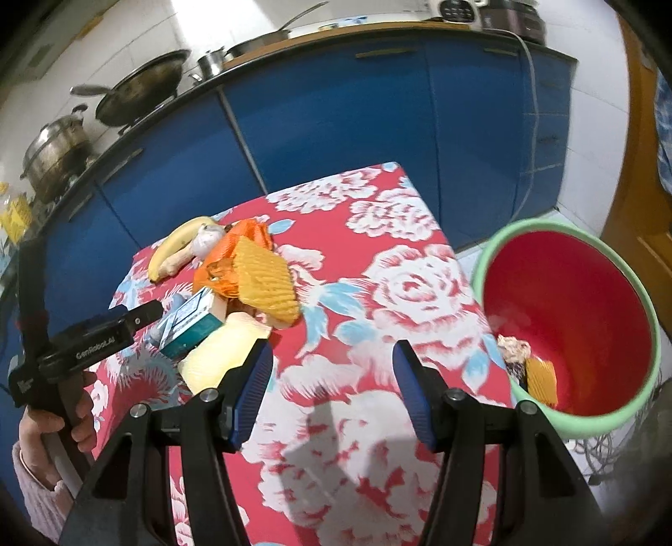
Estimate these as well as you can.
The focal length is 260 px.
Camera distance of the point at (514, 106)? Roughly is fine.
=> Around 52 cm
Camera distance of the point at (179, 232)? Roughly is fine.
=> Around 36 cm
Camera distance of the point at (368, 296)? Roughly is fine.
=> Around 22 cm
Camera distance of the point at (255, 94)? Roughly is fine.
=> Around 41 cm
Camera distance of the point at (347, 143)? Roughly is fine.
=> Around 54 cm
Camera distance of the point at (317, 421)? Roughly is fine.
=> Around 16 cm
